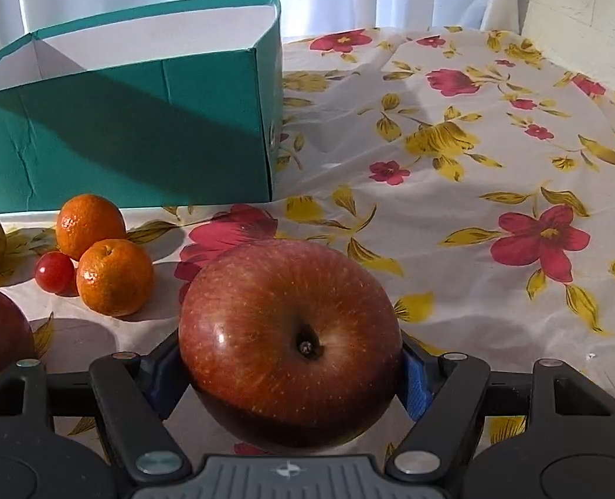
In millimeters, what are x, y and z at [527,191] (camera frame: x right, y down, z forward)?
(168, -42, 303)

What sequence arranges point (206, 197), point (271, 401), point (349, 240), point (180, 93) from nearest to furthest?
point (271, 401) < point (180, 93) < point (349, 240) < point (206, 197)

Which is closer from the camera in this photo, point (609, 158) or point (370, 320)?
point (370, 320)

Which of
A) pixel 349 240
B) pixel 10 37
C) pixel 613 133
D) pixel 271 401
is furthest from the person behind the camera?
pixel 10 37

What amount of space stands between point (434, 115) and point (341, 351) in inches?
13.79

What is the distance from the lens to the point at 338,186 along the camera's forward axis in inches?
12.05

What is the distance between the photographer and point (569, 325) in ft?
0.695

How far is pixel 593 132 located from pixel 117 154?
44.0cm

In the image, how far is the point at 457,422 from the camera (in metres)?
0.068

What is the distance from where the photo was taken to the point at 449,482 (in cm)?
5.7

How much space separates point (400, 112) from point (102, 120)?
0.887ft

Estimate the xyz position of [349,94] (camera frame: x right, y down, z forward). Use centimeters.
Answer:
(4.3, -15.8, 42.5)

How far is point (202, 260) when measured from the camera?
0.851 ft

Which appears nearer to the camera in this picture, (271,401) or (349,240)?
(271,401)

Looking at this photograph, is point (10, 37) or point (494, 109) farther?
point (10, 37)

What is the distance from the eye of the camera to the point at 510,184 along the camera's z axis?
310mm

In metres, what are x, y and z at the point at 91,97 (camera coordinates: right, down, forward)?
(-0.131, -0.092, 0.232)

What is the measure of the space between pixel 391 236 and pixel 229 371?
0.621 ft

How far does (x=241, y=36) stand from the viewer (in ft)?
1.309

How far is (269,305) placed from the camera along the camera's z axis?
0.102 meters

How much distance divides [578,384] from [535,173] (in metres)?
0.292

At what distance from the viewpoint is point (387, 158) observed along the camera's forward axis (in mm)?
335
